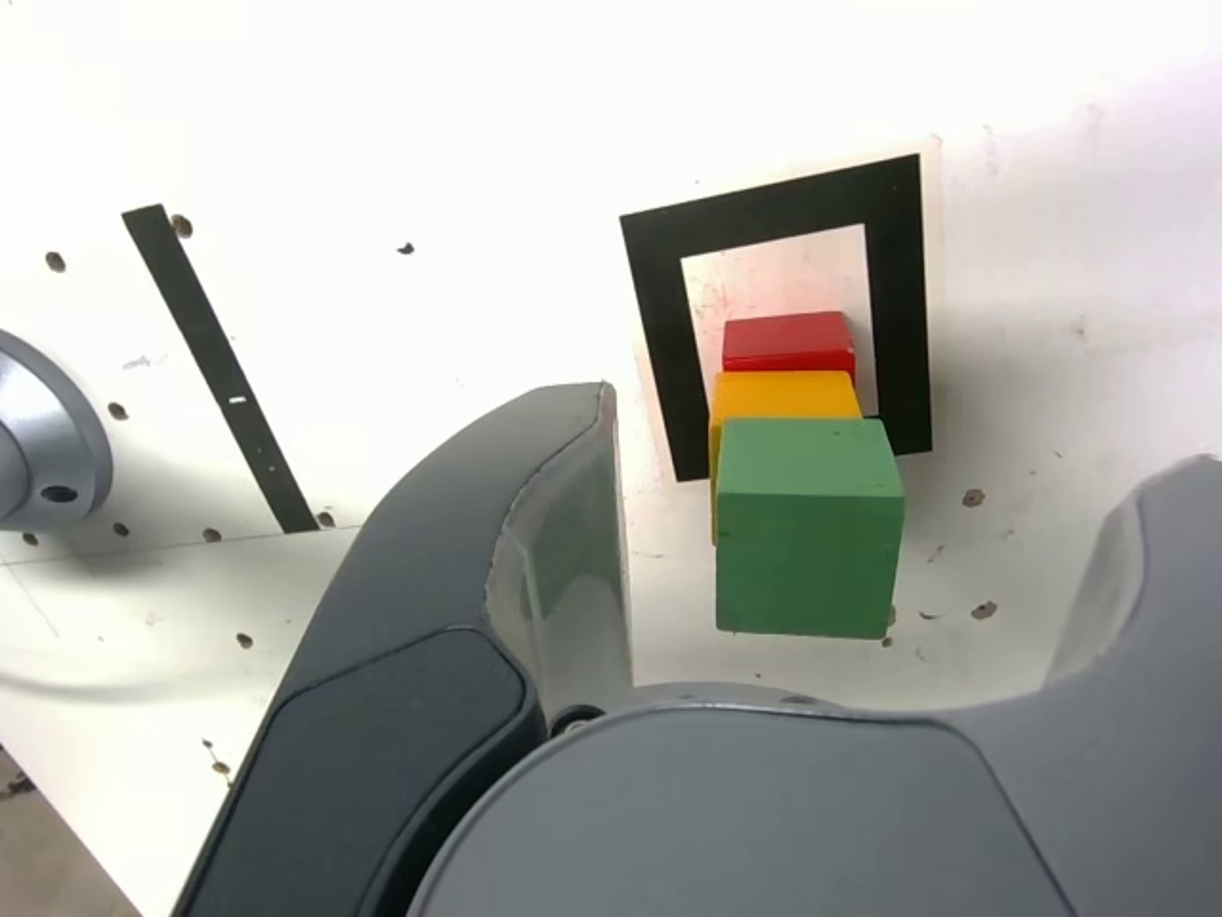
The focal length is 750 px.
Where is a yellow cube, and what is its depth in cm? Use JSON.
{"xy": [739, 392], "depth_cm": 21.8}
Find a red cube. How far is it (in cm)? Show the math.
Pixel: (774, 342)
Edges: (725, 337), (853, 347)
Size in pixels = sqrt((853 - 725)^2 + (347 - 337)^2) = 128 px
Physical size: about 4.3 cm
Distance from the camera = focal length * physical size / size in pixels = 750 * 4.3 / 128 = 25.2 cm
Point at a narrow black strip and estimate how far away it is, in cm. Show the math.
Pixel: (149, 228)
Edges: (140, 208), (299, 530)
Size in pixels = sqrt((299 - 140)^2 + (530 - 208)^2) = 359 px
Physical size: about 14.9 cm
Distance from the camera = focal length * physical size / size in pixels = 750 * 14.9 / 359 = 31.1 cm
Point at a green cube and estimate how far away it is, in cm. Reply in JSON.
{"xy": [808, 488], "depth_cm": 16.5}
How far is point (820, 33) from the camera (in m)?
0.221
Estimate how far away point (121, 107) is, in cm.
26.7
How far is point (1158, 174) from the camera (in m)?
0.224
